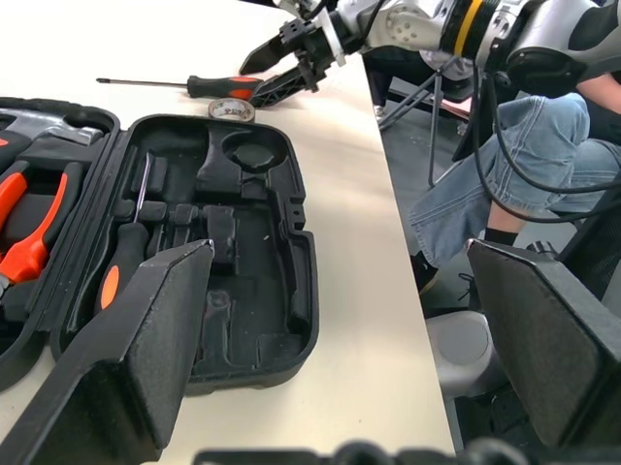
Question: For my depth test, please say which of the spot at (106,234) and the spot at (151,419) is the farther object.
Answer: The spot at (106,234)

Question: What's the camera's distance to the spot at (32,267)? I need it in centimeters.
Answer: ~21.6 cm

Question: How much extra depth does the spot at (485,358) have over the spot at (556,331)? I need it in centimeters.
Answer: ~29.8 cm

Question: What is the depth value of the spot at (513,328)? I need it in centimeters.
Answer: ~8.1 cm

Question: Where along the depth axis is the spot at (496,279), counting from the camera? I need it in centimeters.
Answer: ~8.9 cm

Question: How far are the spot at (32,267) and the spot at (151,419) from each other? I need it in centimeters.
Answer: ~20.0 cm

